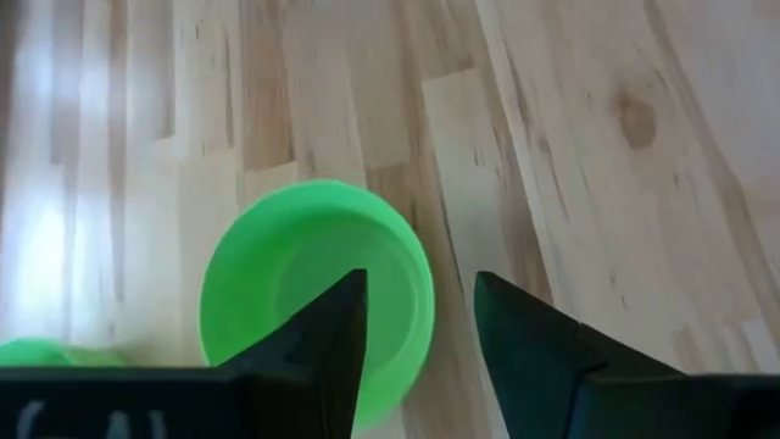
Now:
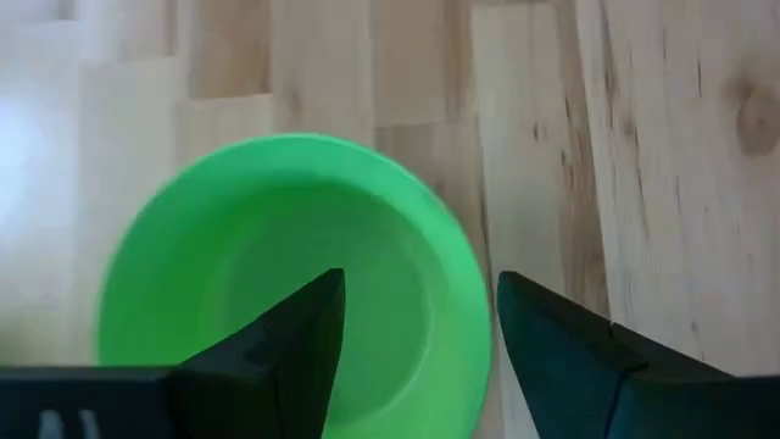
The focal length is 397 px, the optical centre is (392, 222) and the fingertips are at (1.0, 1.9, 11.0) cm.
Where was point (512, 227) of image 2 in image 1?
[468, 229]
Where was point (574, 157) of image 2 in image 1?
[505, 171]
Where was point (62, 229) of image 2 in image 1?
[173, 267]
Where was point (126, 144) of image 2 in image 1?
[207, 208]
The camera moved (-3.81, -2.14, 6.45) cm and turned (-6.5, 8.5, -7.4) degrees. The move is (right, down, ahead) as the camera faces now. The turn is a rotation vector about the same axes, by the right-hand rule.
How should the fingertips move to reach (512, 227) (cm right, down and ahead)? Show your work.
Match in image 1: (468, 229)
Lens distortion: small
With the camera's turn undone = (468, 229) rotated by (6.5, -8.5, 7.4) degrees = (410, 190)
Parallax in x = 410 - 512 = -102 px
Pixels from centre = 410 - 392 = 18 px
Depth = (focal length × move right - pixels from centre × move ahead) / parallax = (397 × (-3.81) - 18 × 6.45) / (-102) = (-1512.57 - 116.1) / (-102) = -1628.67 / (-102) = 16.0 cm
Right of the camera = (x - centre x) × depth / focal length = (512 - 392) × 16.0 / 397 = 4.8 cm
Down from the camera = (y - centre y) × depth / focal length = (227 - 222) × 16.0 / 397 = 0.2 cm
Offset = (right, down, depth) - fingertips = (4.8, 0.2, 16.0) - (1.0, 1.9, 11.0) = (3.8, -1.7, 5.0) cm
Would closing now pinch that exact spot? no
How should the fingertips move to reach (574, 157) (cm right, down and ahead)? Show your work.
Match in image 1: (505, 171)
Lens distortion: small
With the camera's turn undone = (505, 171) rotated by (6.5, -8.5, 7.4) degrees = (453, 138)
Parallax in x = 453 - 574 = -121 px
Pixels from centre = 453 - 392 = 61 px
Depth = (focal length × move right - pixels from centre × move ahead) / parallax = (397 × (-3.81) - 61 × 6.45) / (-121) = (-1512.57 - 393.45) / (-121) = -1906.02 / (-121) = 15.8 cm
Right of the camera = (x - centre x) × depth / focal length = (574 - 392) × 15.8 / 397 = 7.2 cm
Down from the camera = (y - centre y) × depth / focal length = (157 - 222) × 15.8 / 397 = -2.6 cm
Offset = (right, down, depth) - fingertips = (7.2, -2.6, 15.8) - (1.0, 1.9, 11.0) = (6.2, -4.5, 4.8) cm
Would closing now pinch that exact spot? no
